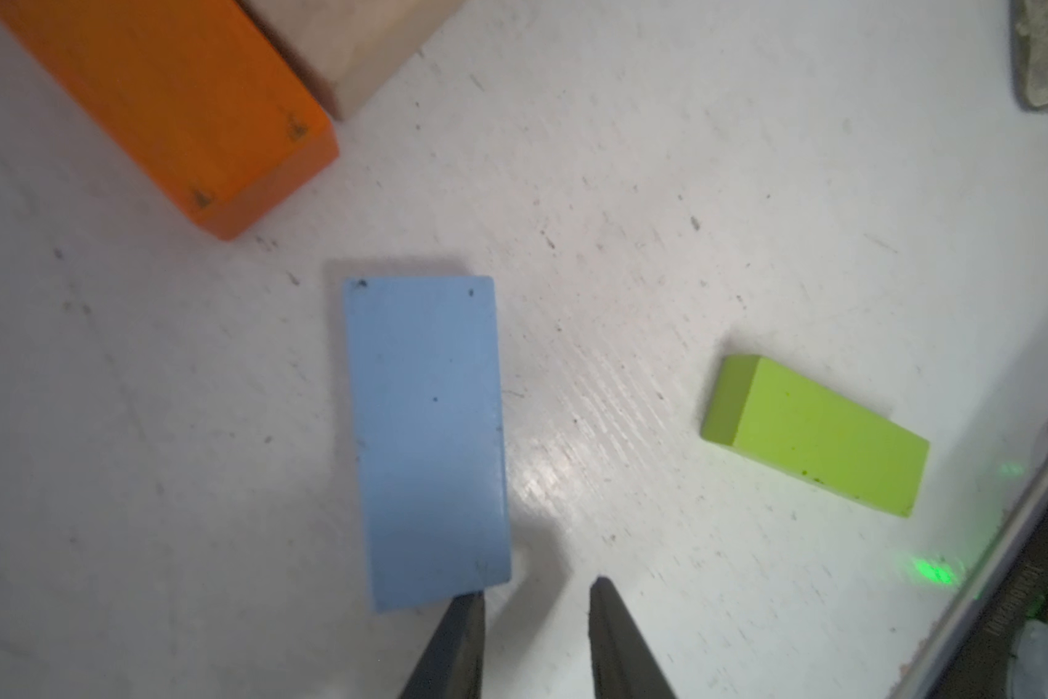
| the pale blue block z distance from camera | 80 mm |
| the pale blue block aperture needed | 28 mm |
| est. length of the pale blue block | 60 mm |
